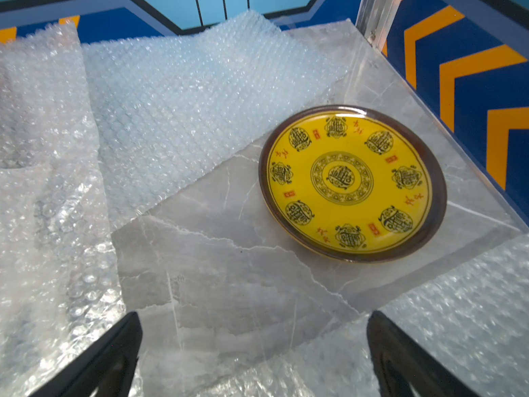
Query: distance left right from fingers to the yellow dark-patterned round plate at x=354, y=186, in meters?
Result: The lateral shift required before the jaws line up with the yellow dark-patterned round plate at x=354, y=186 is 0.089 meters to the right.
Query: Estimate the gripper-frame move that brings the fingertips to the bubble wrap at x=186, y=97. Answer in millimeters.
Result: The hand-frame displacement from the fingertips to the bubble wrap at x=186, y=97 is 75 millimeters to the left, 65 millimeters up and 202 millimeters forward.
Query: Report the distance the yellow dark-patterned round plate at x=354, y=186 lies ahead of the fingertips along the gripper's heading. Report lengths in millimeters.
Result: The forward offset of the yellow dark-patterned round plate at x=354, y=186 from the gripper's fingertips along the approach axis is 126 millimeters.
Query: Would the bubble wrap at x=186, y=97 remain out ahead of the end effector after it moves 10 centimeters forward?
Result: Yes.
